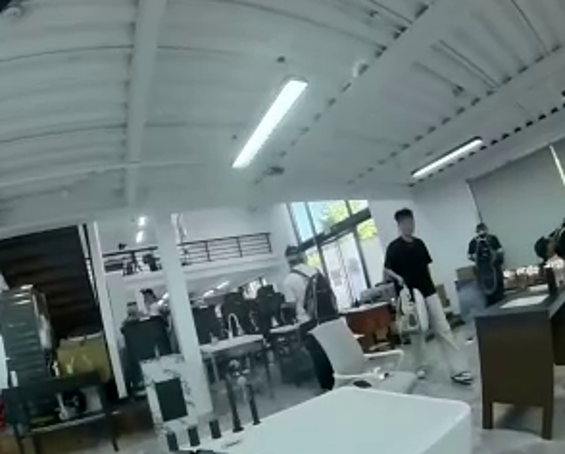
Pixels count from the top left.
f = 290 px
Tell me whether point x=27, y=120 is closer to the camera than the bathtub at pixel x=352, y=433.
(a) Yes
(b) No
b
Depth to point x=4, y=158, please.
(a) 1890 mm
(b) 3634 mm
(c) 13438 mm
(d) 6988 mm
a
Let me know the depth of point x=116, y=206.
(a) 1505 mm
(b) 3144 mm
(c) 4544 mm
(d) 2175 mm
b
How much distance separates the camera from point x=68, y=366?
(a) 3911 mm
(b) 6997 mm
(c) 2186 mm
c
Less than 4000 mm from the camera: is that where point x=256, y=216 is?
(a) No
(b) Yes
a
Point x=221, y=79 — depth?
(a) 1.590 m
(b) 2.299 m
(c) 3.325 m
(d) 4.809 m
b
